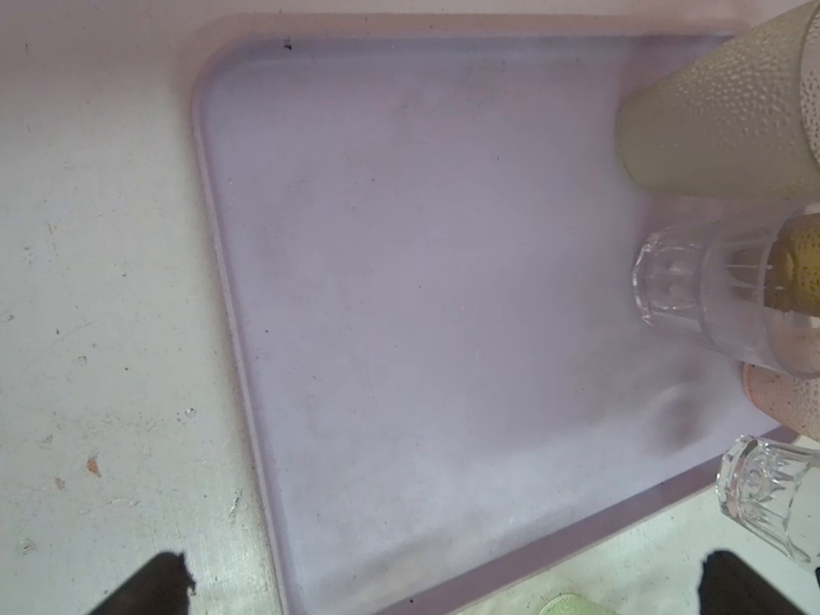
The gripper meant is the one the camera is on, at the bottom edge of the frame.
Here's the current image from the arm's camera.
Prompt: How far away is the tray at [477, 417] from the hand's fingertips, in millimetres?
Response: 190 mm

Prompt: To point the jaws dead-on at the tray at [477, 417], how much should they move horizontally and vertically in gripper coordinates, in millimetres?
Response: right by 20 mm, down by 98 mm

